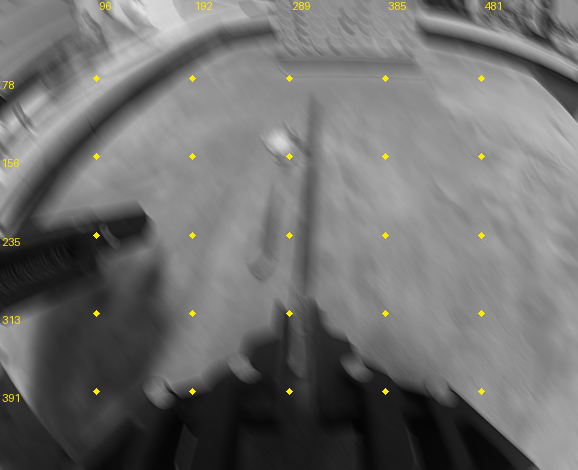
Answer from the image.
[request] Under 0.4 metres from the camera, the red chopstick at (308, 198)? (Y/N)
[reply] Y
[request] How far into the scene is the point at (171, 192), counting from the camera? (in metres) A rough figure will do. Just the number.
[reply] 0.20
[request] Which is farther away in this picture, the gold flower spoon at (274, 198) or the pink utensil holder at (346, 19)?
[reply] pink utensil holder
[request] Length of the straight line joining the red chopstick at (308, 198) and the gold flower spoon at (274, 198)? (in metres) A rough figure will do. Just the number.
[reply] 0.02
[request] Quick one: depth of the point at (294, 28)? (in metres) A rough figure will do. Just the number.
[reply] 0.27
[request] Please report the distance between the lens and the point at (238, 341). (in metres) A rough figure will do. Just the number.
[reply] 0.12
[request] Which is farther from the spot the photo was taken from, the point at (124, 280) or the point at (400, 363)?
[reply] point at (124, 280)
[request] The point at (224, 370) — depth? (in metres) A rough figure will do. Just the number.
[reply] 0.07
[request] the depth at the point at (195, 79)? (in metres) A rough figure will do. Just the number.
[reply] 0.38
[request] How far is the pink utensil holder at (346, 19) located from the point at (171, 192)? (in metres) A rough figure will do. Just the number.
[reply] 0.28
